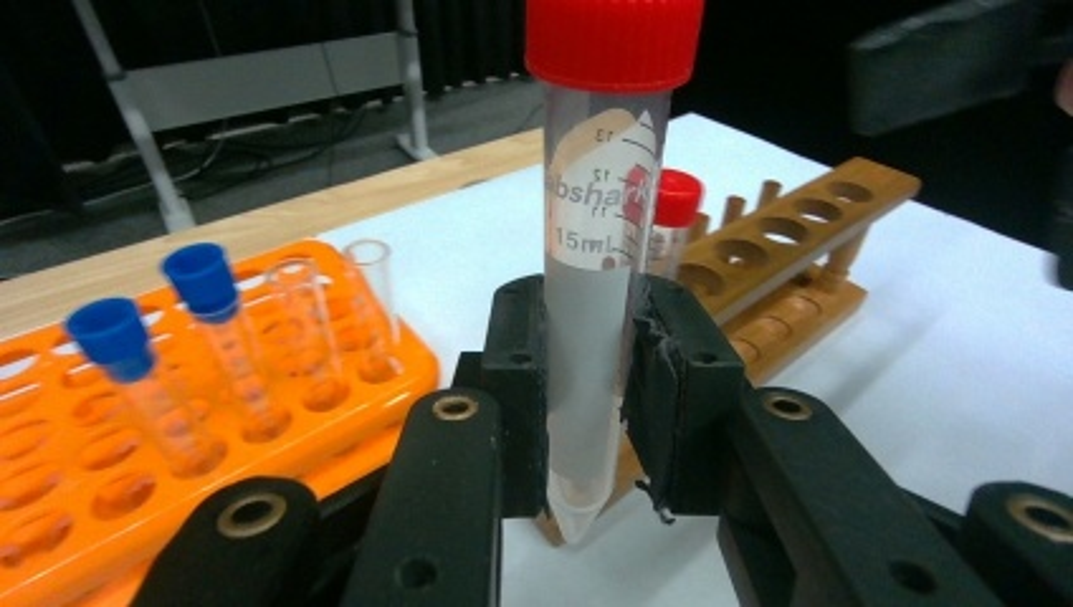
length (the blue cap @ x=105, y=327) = 2.3 cm
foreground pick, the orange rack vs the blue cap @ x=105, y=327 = the blue cap
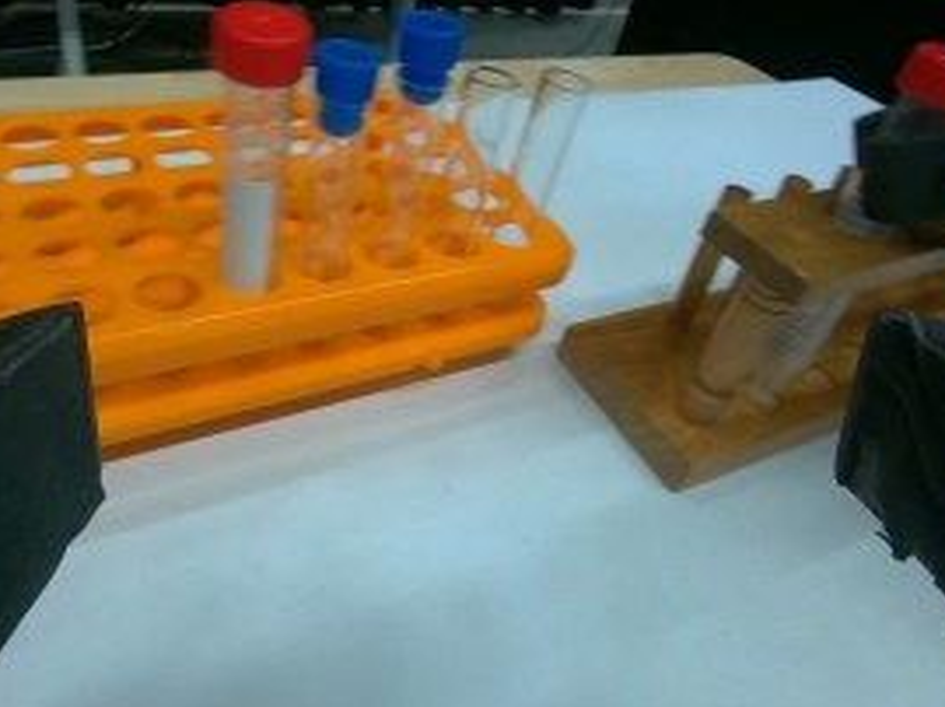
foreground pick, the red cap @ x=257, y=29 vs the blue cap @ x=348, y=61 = the red cap
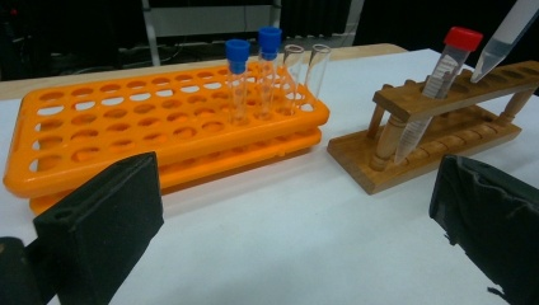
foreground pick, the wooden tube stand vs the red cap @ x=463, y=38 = the red cap
